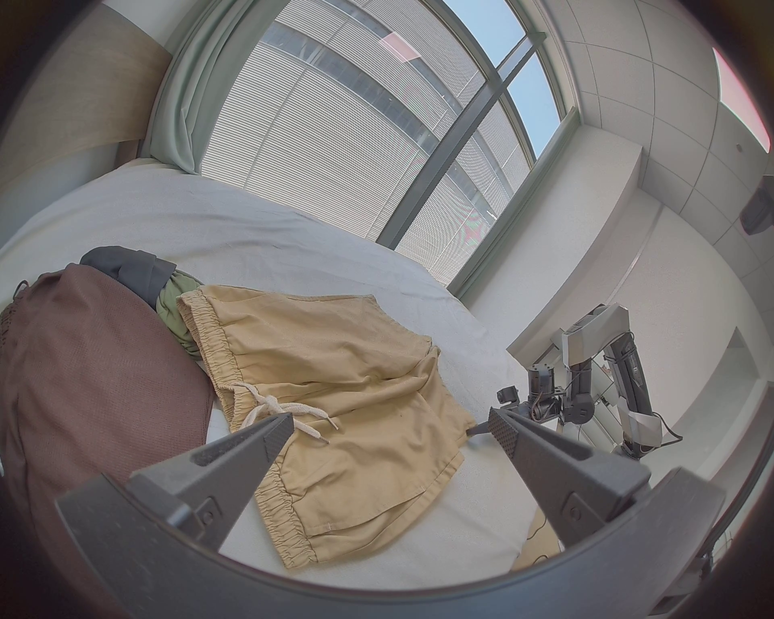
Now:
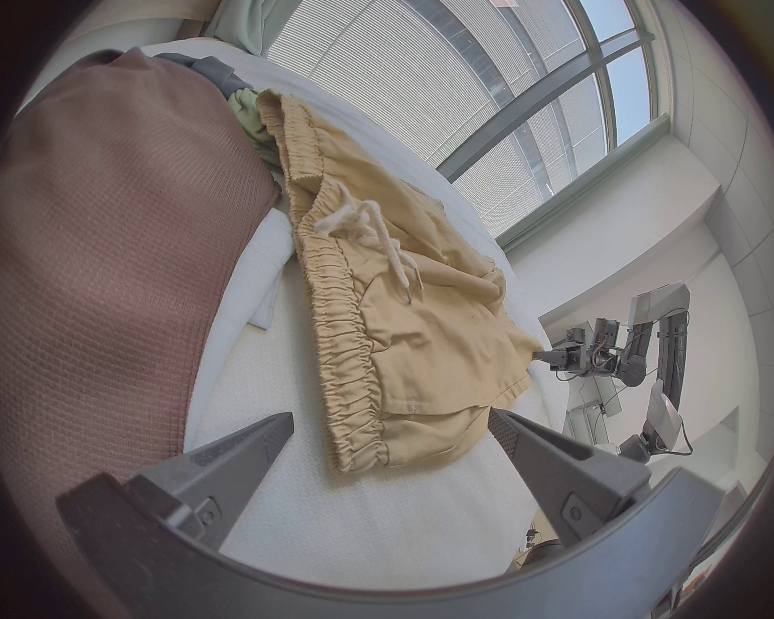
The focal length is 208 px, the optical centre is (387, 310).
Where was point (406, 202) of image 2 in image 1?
[309, 363]
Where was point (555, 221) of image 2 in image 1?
[500, 250]
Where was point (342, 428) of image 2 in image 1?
[282, 547]
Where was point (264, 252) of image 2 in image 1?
hidden
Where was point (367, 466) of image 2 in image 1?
[304, 563]
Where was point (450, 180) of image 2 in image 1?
[393, 246]
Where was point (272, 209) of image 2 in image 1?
[212, 411]
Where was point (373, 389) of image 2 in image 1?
[296, 524]
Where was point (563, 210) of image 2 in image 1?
[504, 238]
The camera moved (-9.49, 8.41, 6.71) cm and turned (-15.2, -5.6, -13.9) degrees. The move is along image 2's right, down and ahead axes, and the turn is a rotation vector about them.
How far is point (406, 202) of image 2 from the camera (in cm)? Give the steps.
Match in image 1: (309, 363)
Lens distortion: too large to triangulate
Depth by eye ≈ 19.1 cm
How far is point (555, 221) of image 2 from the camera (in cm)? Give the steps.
Match in image 1: (500, 250)
Lens distortion: too large to triangulate
Depth by eye ≈ 154.1 cm
